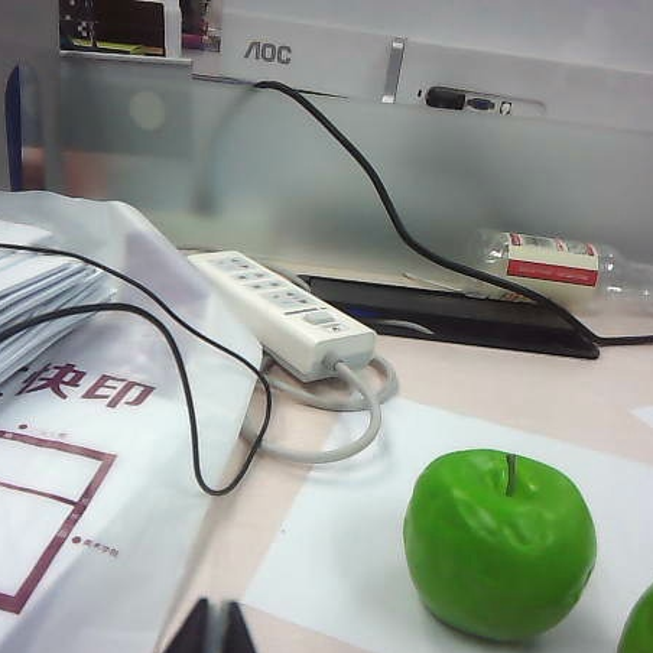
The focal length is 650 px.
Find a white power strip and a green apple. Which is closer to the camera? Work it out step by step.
White power strip: pixel (308, 335), depth ≈ 44.1 cm
Green apple: pixel (497, 526), depth ≈ 25.9 cm
Compare the depths: 25.9 < 44.1
Closer to the camera: green apple
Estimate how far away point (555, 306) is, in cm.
61.0
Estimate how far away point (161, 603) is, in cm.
28.4
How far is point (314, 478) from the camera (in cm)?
37.6
